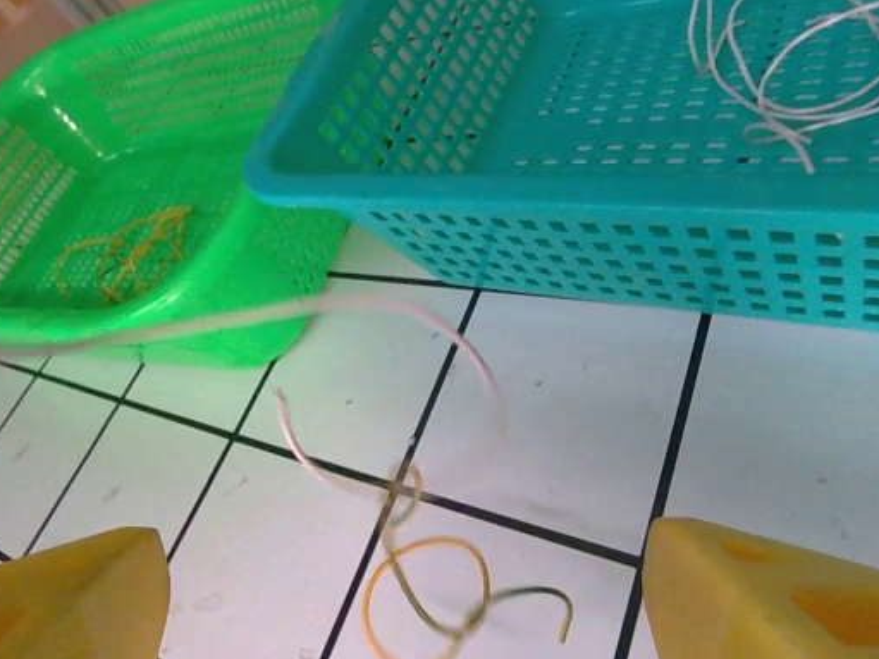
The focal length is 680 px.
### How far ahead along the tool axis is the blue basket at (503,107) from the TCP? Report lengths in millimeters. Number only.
304

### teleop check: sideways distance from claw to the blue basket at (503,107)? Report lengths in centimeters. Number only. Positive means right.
+5.9

